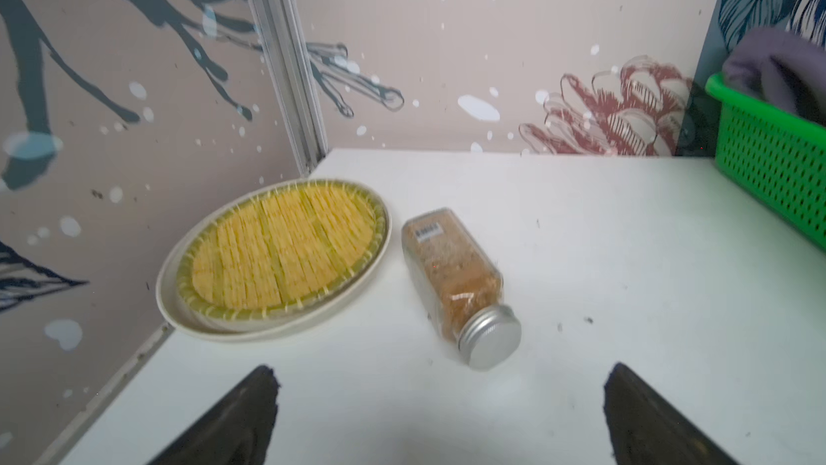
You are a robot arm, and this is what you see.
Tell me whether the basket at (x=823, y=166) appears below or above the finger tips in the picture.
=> In the picture, the basket at (x=823, y=166) is above the finger tips.
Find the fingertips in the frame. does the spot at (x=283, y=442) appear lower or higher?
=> In the frame, the spot at (x=283, y=442) appears lower than the fingertips.
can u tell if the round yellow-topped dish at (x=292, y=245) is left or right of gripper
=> Looks like left.
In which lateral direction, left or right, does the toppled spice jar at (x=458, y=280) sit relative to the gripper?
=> My answer: right.
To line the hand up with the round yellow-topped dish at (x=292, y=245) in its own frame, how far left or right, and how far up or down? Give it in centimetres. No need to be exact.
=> You'd move 14 centimetres left and 10 centimetres down.
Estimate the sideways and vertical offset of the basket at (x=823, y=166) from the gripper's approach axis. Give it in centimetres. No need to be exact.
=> The gripper should go 32 centimetres right and 2 centimetres down.
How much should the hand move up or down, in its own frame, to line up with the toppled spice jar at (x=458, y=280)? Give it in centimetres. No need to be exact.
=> It's 7 centimetres down in the gripper's frame.
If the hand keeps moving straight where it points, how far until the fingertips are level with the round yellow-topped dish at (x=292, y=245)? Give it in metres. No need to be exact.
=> Around 0.20 metres forward.
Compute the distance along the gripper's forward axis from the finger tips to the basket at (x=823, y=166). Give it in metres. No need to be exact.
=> 0.19 metres in the pointing direction.
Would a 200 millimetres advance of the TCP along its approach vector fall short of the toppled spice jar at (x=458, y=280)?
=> no
